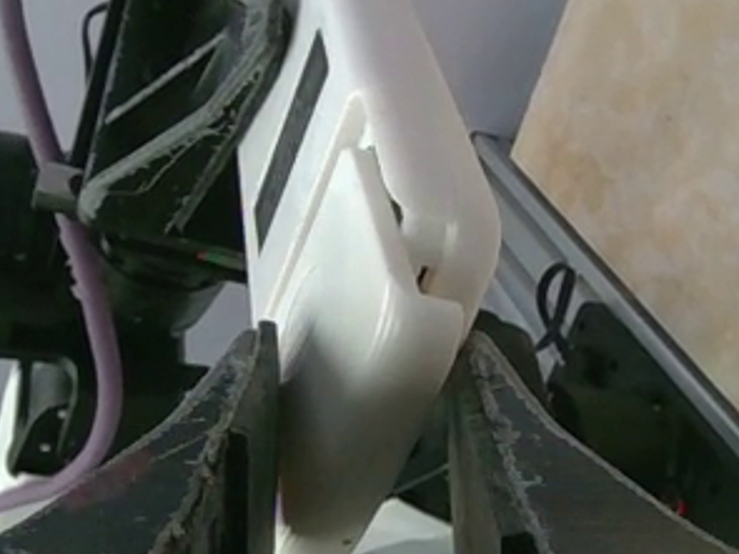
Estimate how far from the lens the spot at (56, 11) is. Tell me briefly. Along the camera's viewing axis, the spot at (56, 11) is 66.3 cm out.
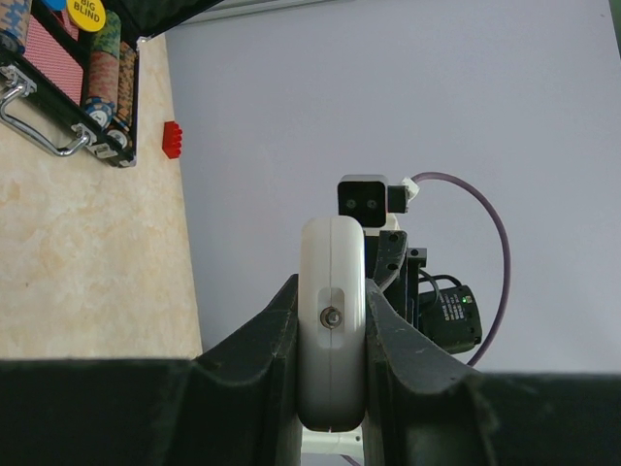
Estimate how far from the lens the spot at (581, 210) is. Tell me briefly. Along the camera's viewing axis, the spot at (581, 210) is 82.3 cm out.
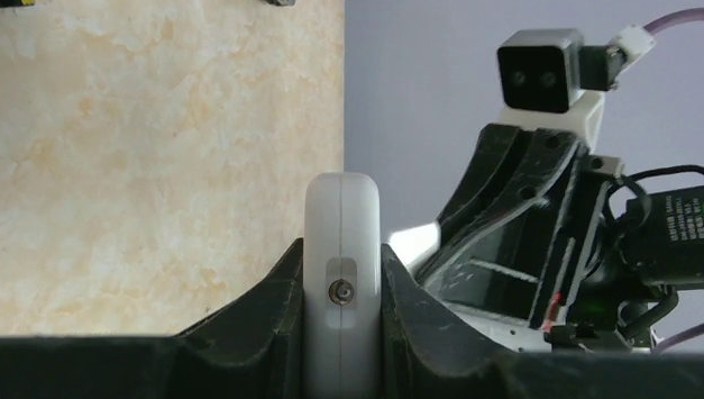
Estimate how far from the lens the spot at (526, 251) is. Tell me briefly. Along the camera's viewing axis, the spot at (526, 251) is 25.0 cm out.
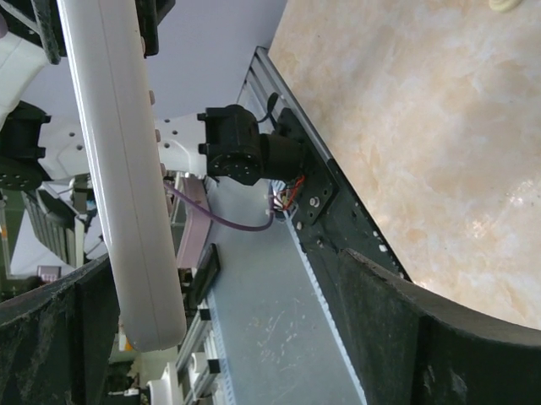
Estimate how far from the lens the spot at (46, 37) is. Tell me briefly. Along the camera's viewing axis, the spot at (46, 37) is 8.8 cm out.
